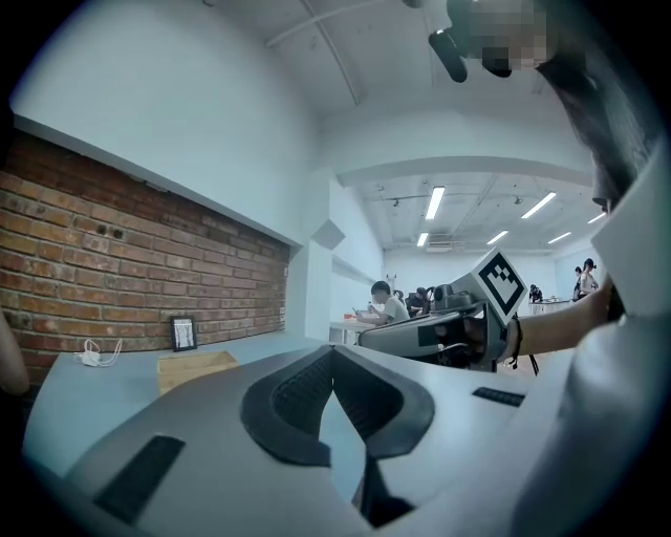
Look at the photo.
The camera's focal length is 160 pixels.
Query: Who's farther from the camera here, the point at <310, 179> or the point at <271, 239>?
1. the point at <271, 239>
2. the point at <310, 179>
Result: 2
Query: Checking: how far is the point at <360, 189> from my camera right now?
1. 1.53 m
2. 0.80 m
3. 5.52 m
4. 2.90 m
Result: 4
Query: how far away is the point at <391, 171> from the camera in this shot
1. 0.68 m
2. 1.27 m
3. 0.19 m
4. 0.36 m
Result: 2
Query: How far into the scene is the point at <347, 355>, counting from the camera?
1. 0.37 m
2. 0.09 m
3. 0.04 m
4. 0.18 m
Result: 2
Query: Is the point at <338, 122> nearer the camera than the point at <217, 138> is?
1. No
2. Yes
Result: 1
